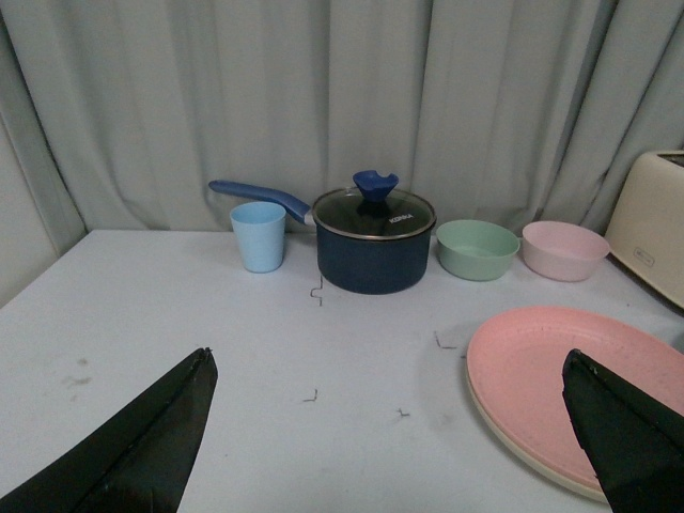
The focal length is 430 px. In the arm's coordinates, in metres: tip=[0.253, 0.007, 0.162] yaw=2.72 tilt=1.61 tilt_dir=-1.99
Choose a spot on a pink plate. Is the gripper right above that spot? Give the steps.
Pink plate: at (518, 350)
Where the gripper would land: below the picture
Error right in the picture ≈ 0.190 m
Error up in the picture ≈ 0.283 m
Picture right, in the arm's axes = (cos(yaw), sin(yaw)) = (cos(2.72), sin(2.72)) = (-0.912, 0.409)
Picture up, in the arm's axes = (-sin(yaw), cos(yaw)) = (-0.409, -0.912)
Move = error right × picture right + error up × picture up = 0.190 × (-0.912, 0.409) + 0.283 × (-0.409, -0.912) = (-0.289, -0.180) m
Target = tip + move = (0.253, 0.007) + (-0.289, -0.180) = (-0.036, -0.173) m
Length of the move = √((-0.289)² + (-0.180)²) = 0.340 m
Lined up (within 0.02 m)? 0.340 ≥ 0.02, so no
